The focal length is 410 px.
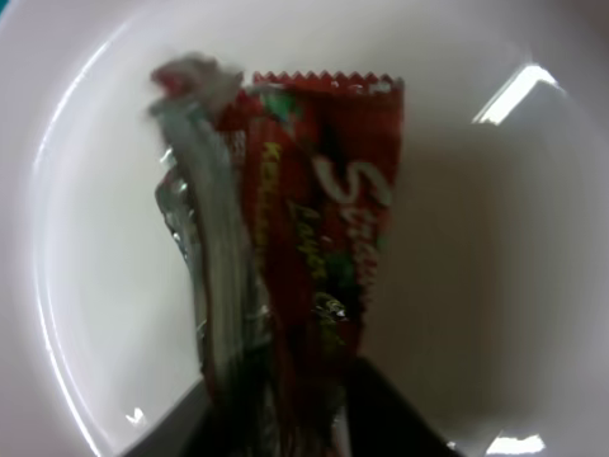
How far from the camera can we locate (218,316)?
0.074 metres

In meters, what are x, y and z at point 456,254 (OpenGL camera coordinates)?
(0.032, -0.005, -0.087)

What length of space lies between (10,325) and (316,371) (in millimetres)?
97

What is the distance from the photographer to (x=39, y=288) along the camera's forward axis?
0.118 meters

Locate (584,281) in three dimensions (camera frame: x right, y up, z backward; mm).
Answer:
(55, -10, -82)

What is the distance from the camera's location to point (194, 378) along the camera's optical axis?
114 mm

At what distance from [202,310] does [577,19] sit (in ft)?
0.269

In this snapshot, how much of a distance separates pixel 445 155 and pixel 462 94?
0.012m

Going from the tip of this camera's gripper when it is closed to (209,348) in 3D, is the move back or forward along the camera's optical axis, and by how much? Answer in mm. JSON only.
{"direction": "back", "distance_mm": 21}

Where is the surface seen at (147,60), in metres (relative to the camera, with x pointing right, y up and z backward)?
(-0.039, 0.041, -0.100)

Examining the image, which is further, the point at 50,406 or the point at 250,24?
the point at 50,406

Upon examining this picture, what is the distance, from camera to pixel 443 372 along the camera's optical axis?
0.297 feet

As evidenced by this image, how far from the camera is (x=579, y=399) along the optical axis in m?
0.085

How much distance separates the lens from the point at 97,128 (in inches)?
4.19

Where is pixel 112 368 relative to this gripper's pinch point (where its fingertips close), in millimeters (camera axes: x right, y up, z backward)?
(-54, -7, -25)

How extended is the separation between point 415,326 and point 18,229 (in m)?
0.109

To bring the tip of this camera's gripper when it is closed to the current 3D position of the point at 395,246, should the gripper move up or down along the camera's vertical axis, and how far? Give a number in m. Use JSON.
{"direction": "up", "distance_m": 0.031}

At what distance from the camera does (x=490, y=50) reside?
0.259 ft

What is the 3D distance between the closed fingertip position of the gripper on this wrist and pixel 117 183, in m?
0.069

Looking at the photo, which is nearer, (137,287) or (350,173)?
(350,173)

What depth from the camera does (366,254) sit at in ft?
0.268

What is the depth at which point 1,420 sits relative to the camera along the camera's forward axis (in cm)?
11.7

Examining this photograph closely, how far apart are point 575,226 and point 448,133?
30mm

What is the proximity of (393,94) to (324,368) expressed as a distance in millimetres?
57

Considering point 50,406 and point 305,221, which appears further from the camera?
point 50,406
